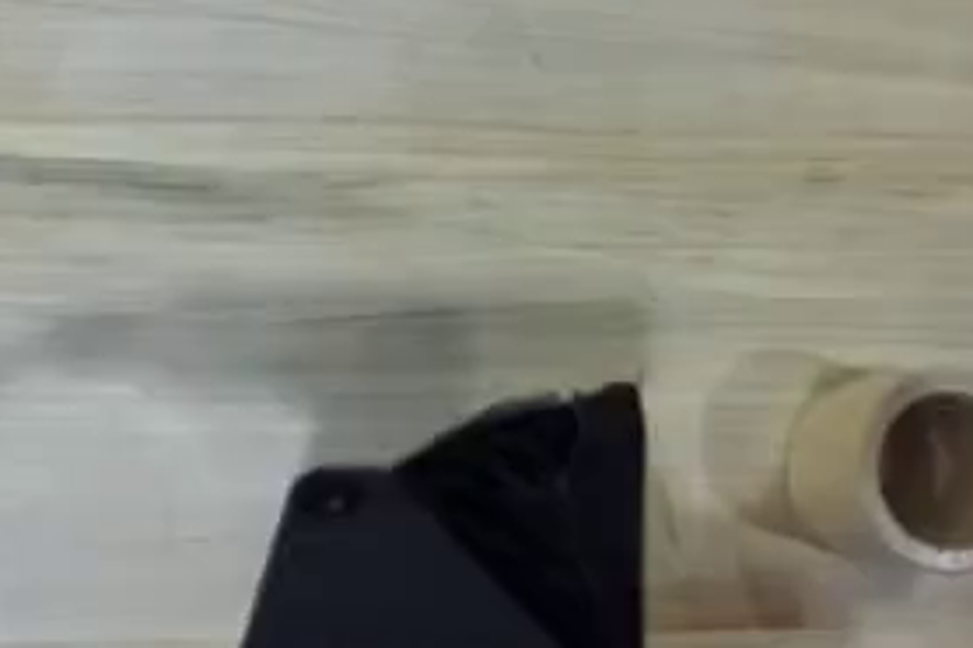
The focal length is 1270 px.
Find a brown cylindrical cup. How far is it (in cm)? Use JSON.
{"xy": [915, 467], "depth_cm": 39.9}
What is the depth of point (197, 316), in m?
0.376
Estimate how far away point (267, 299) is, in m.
0.381
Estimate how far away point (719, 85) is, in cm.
42.1
